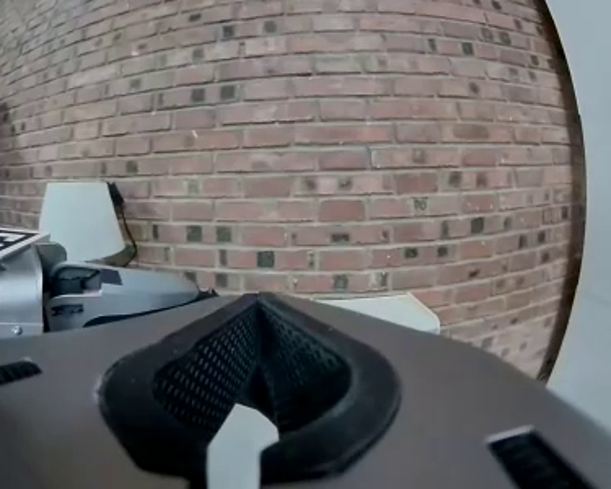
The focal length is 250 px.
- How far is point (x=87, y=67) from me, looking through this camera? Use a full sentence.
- Point (x=87, y=67) has a depth from the camera of 44.2 cm.
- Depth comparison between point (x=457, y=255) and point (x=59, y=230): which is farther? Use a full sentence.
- Between point (x=457, y=255) and point (x=59, y=230), the one lying at greater depth is point (x=457, y=255).
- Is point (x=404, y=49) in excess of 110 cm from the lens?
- no
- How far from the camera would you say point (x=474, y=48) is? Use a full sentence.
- The depth of point (x=474, y=48) is 49.3 cm.
